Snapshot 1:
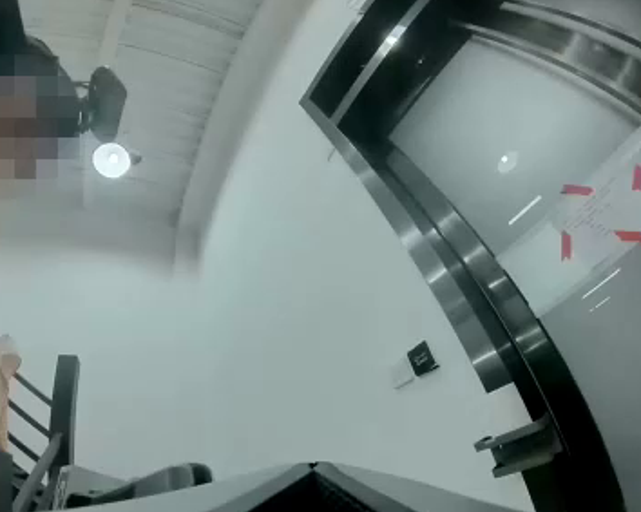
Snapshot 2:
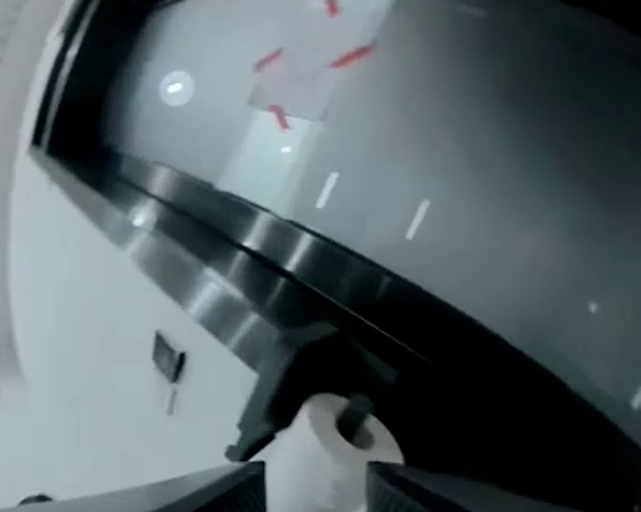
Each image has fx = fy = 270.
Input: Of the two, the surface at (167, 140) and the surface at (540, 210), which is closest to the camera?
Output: the surface at (540, 210)
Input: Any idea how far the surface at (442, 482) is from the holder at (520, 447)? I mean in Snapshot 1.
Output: 0.3 metres
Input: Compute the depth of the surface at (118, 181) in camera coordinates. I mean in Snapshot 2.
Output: 0.8 metres
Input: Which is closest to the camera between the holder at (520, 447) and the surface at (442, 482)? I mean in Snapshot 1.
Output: the holder at (520, 447)
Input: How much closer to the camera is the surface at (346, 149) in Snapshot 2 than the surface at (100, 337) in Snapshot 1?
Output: 2.6 metres
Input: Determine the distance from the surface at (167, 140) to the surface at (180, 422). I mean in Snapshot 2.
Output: 0.8 metres
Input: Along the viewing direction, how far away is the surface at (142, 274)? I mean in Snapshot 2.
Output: 0.6 metres
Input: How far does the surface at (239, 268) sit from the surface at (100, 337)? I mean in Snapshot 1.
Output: 2.6 metres
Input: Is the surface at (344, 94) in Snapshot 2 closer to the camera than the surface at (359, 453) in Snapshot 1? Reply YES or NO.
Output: YES
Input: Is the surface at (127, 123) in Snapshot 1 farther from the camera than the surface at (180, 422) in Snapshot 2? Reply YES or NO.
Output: YES
